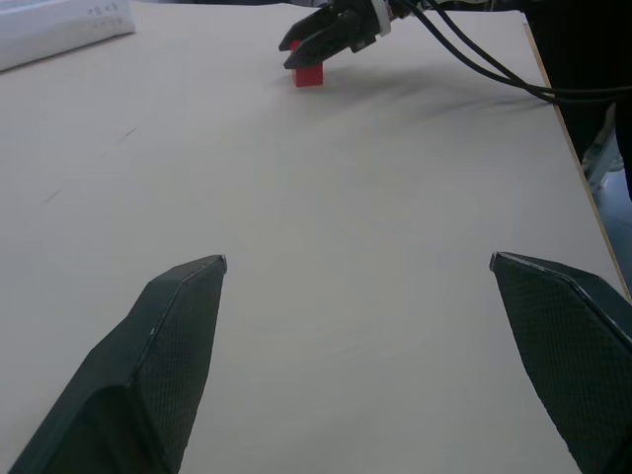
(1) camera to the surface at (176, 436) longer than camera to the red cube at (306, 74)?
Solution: no
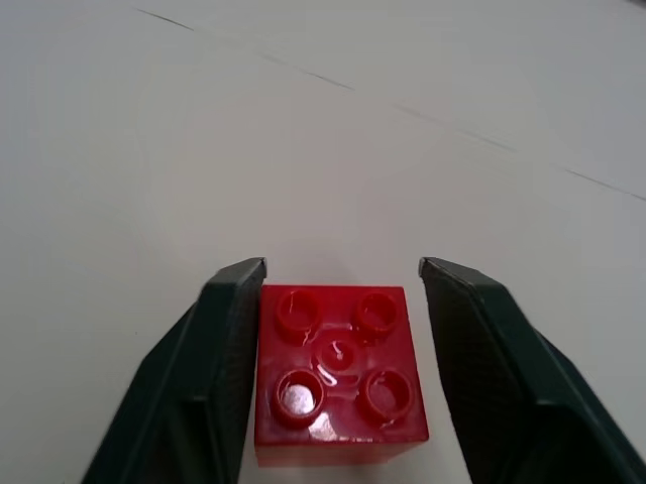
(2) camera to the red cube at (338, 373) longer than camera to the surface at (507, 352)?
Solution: yes
